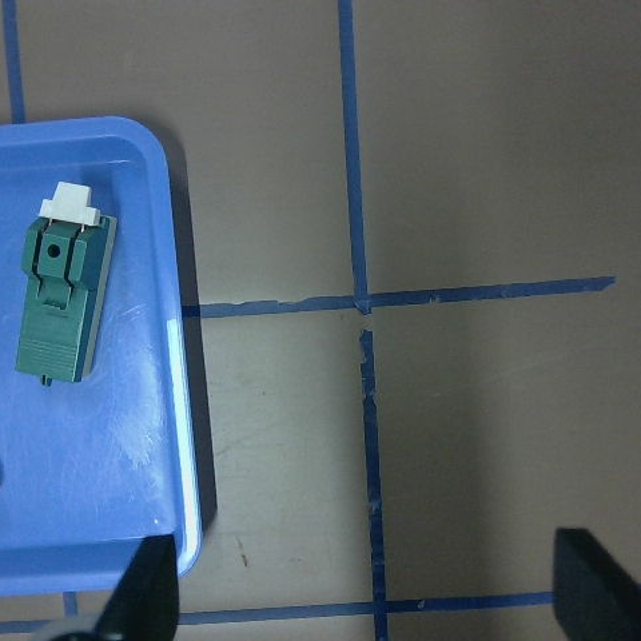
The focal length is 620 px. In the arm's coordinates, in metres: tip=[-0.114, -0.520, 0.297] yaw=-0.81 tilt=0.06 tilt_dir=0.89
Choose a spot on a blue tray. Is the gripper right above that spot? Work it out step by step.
Blue tray: at (90, 454)
Spot straight below the gripper: (335, 379)
Gap right in the image ~ -0.186 m
Gap up in the image ~ -0.053 m
Image right, in the arm's axes = (cos(yaw), sin(yaw)) = (cos(-0.81), sin(-0.81)) = (0.689, -0.724)
Image up, in the arm's axes = (-sin(yaw), cos(yaw)) = (0.724, 0.689)
Move = gap right * image right + gap up * image up = -0.186 * (0.689, -0.724) + (-0.053) * (0.724, 0.689) = (-0.167, 0.098) m
New position = tip + move = (-0.114, -0.520) + (-0.167, 0.098) = (-0.281, -0.422) m
Distance to move = sqrt((-0.167)**2 + 0.098**2) = 0.194 m
Lined up (within 0.02 m)? 0.194 >= 0.02, so no
